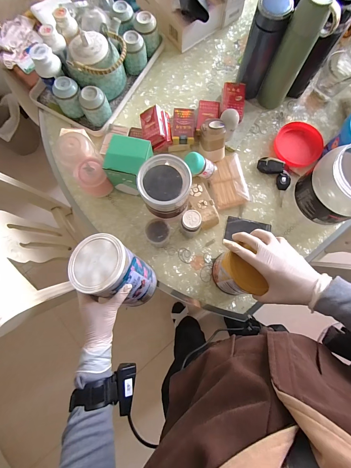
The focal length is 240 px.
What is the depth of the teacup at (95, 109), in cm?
59.2
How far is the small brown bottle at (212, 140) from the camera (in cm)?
55.9
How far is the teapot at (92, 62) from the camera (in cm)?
59.9
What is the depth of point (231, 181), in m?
0.583
